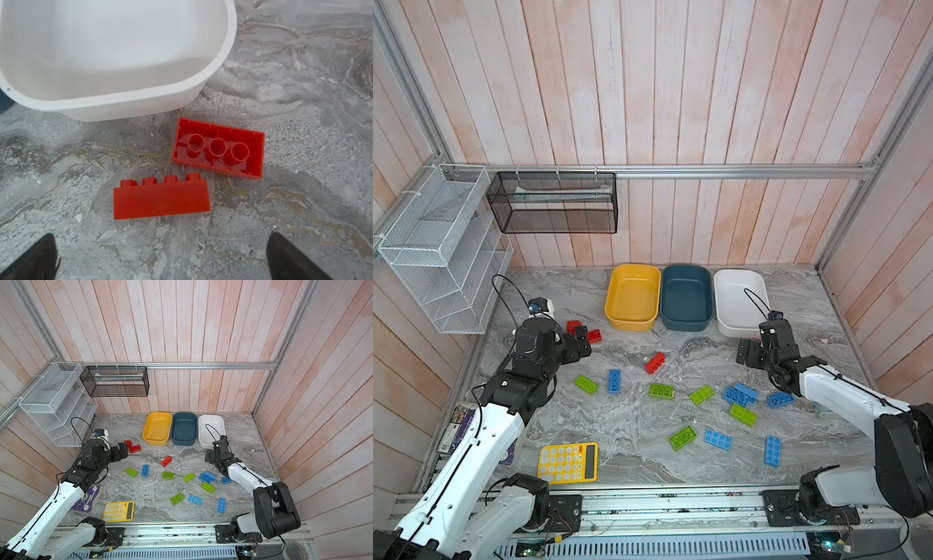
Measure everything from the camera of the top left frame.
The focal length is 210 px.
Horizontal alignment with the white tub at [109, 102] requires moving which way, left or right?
left

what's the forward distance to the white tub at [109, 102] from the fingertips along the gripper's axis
about 6.1 centimetres

